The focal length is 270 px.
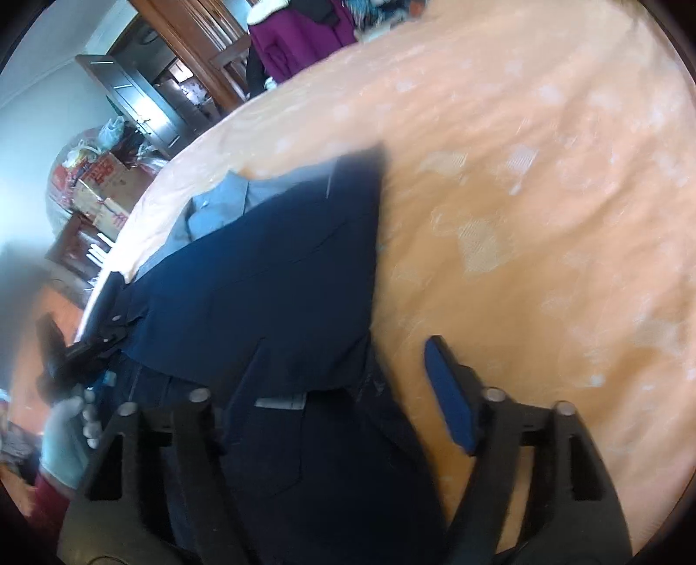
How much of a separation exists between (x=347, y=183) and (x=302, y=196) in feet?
0.138

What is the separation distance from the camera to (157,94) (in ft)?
5.349

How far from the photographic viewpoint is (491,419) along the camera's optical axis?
6.2cm

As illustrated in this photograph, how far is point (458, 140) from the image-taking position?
0.190 m

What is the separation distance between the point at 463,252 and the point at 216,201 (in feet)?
1.073

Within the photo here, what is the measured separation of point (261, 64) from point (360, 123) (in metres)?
1.296

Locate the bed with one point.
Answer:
(544, 196)

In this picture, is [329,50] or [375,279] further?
[329,50]

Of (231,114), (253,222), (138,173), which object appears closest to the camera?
(253,222)

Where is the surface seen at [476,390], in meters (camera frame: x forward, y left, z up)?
(0.074, -0.042, -0.037)

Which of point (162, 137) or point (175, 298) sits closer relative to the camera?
point (175, 298)

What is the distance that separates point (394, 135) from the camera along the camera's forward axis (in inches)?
9.23

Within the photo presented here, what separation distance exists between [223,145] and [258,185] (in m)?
0.397

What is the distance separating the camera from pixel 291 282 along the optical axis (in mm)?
178

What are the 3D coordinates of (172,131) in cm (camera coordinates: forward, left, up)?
(172.9, 153.3, 127.8)

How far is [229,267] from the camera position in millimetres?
215

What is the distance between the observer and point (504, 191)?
0.145 metres

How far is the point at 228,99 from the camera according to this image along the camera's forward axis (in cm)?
150.7
